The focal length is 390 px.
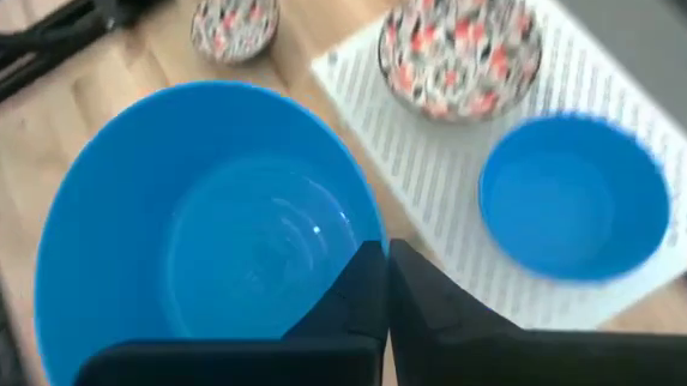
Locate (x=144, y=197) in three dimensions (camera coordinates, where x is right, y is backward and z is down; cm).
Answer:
(-7.6, -14.7, 0.2)

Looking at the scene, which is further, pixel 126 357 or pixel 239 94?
pixel 239 94

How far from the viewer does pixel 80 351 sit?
0.419 feet

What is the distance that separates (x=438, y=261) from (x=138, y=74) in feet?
1.695

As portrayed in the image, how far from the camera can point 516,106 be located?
0.335 meters

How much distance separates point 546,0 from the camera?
13.84 inches

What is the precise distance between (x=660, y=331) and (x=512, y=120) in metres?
0.281

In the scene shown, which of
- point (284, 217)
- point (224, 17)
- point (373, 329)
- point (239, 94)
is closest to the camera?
point (373, 329)

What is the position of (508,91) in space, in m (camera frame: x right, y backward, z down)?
(0.130, -0.303, -0.080)

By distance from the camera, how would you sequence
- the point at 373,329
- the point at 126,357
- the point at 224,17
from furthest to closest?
1. the point at 224,17
2. the point at 373,329
3. the point at 126,357

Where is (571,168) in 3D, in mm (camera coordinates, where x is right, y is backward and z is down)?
(175, -295, -19)

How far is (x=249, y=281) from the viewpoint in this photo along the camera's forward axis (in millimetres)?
153

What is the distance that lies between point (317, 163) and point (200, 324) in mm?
79

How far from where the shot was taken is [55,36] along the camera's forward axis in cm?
57.2

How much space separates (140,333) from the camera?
14.5 cm

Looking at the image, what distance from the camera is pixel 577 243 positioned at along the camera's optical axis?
28.2 cm

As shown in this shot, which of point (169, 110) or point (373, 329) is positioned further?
point (169, 110)

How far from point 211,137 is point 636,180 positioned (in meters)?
0.281

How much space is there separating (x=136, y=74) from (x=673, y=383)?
66.7 centimetres

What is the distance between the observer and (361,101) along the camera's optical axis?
0.358 metres

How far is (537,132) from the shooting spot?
29.0cm

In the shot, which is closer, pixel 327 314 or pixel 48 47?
pixel 327 314

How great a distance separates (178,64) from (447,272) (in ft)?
1.595
